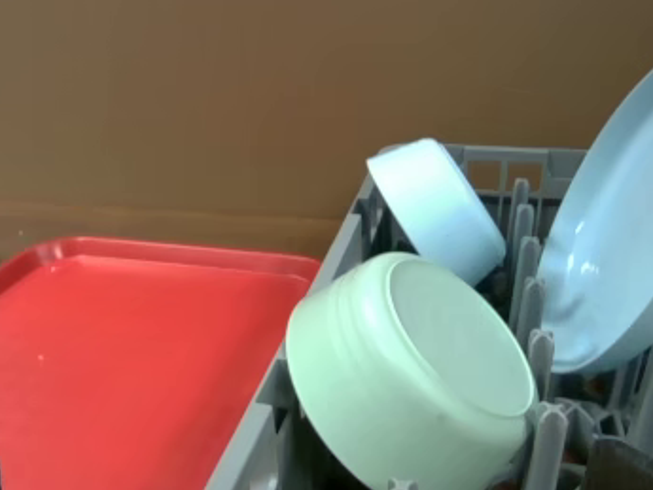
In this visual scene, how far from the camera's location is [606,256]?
1.266 ft

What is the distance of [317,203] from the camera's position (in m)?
0.644

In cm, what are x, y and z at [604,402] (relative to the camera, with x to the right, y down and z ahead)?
(16.1, 9.1, 36.6)

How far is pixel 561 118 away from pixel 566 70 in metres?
0.042

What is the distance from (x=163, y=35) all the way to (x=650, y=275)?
480 mm

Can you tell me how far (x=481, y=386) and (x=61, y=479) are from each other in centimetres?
23.3

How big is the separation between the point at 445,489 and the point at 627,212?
0.230 meters

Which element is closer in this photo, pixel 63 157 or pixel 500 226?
pixel 500 226

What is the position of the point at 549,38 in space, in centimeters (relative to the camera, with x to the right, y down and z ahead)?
(19.2, -17.8, 53.9)

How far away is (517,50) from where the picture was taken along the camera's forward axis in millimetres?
548

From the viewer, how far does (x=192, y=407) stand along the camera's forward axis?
1.237 ft

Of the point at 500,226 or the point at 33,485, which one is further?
the point at 500,226

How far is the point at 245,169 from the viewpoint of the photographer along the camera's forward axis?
64.2cm

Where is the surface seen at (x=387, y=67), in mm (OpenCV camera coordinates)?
(55, -165, 574)

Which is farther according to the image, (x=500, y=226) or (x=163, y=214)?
(x=163, y=214)

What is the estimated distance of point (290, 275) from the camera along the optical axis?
527mm

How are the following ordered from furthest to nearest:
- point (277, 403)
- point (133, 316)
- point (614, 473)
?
point (133, 316) → point (277, 403) → point (614, 473)

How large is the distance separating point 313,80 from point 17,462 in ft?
1.352

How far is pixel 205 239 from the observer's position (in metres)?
0.603

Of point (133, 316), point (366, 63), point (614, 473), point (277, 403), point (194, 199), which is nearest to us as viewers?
point (614, 473)

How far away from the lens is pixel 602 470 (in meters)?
0.092

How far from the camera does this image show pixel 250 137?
2.054 feet

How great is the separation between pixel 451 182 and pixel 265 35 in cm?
28.7
